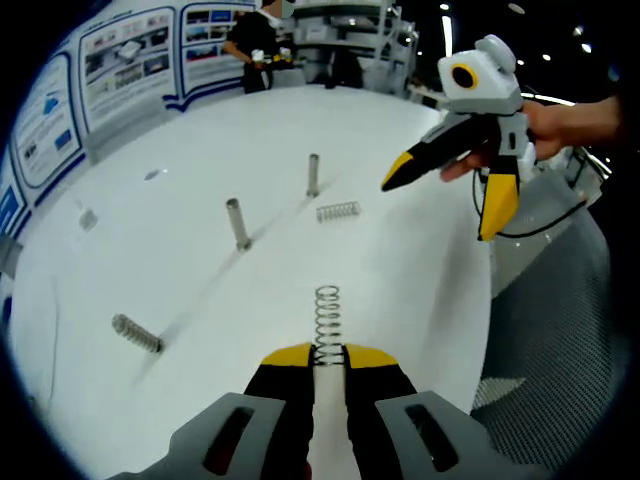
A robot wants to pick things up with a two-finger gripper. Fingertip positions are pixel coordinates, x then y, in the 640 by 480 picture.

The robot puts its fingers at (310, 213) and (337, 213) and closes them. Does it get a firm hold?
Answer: No

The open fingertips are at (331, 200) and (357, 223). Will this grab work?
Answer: Yes

